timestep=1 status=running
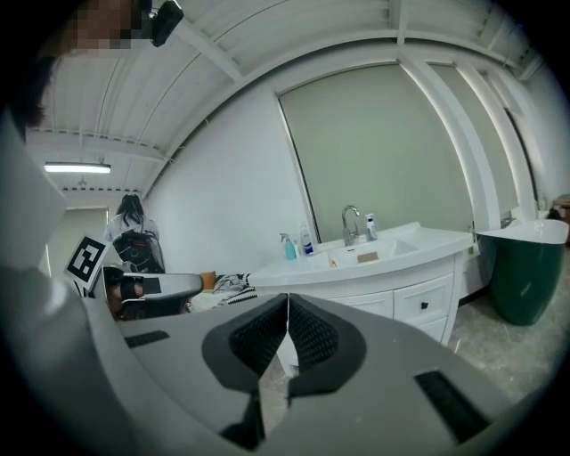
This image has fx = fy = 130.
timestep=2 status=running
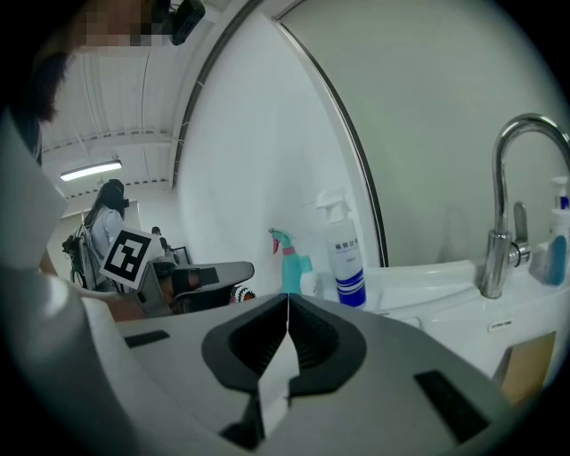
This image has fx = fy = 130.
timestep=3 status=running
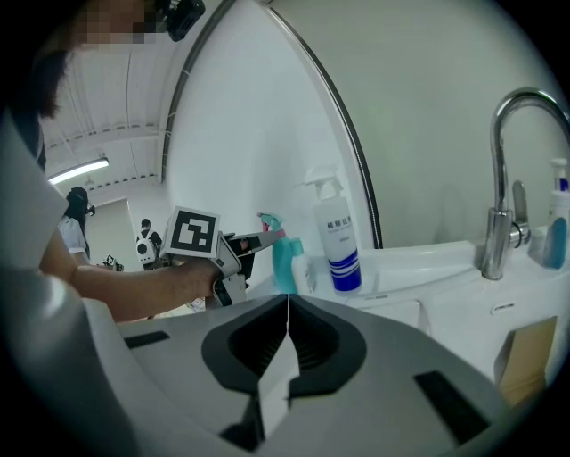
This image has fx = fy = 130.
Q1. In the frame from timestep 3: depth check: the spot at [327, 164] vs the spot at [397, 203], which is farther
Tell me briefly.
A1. I'd go with the spot at [397, 203].

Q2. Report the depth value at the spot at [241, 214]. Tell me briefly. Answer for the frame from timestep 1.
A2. 1282 millimetres from the camera.

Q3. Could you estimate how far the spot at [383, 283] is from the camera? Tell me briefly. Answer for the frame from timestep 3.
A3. Looks like 208 millimetres.

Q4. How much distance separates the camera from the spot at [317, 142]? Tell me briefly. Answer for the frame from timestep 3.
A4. About 288 millimetres.

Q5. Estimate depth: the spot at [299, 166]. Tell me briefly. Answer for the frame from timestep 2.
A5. Roughly 371 millimetres.

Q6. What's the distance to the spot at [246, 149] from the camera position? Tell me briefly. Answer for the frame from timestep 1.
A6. 1242 millimetres or so.

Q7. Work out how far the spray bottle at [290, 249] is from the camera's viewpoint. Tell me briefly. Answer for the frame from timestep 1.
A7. I'd estimate 976 millimetres.

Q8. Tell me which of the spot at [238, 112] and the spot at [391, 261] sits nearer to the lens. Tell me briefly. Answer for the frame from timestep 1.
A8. The spot at [391, 261] sits closer.

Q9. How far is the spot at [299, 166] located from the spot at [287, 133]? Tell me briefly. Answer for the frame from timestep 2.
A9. They're about 123 millimetres apart.

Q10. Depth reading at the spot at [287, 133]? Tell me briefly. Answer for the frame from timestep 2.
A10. The camera is 376 millimetres from the spot at [287, 133].

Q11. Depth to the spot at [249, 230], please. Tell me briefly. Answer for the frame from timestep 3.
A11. Roughly 556 millimetres.

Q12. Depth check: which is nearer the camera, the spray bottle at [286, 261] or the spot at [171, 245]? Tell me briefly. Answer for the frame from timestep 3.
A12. Going with the spot at [171, 245].

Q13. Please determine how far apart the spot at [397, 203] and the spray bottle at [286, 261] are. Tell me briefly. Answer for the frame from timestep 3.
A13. I get 390 millimetres.

